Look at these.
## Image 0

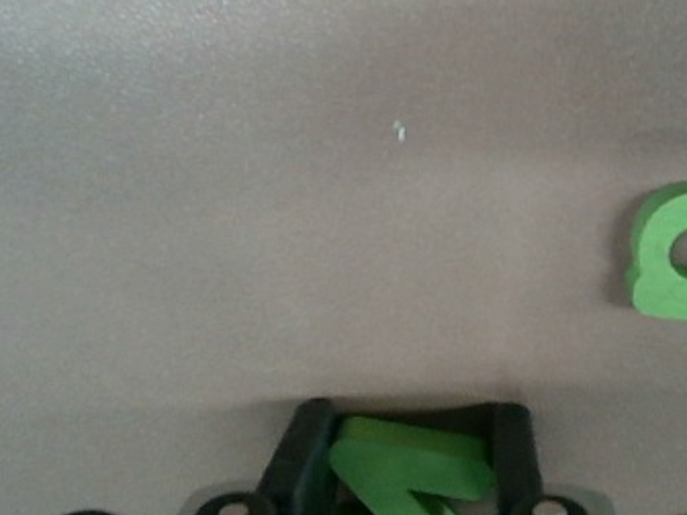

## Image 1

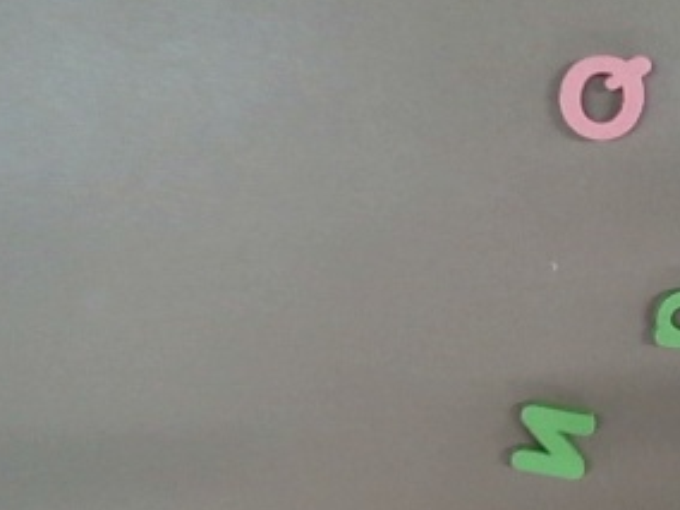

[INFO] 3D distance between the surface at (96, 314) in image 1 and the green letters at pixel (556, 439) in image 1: 20 cm.
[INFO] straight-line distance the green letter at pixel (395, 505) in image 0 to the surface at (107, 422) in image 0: 6 cm.
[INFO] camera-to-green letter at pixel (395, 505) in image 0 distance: 16 cm.
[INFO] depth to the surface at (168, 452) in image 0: 17 cm.
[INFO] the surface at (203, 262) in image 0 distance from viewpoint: 16 cm.
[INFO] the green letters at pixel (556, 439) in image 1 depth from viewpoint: 38 cm.
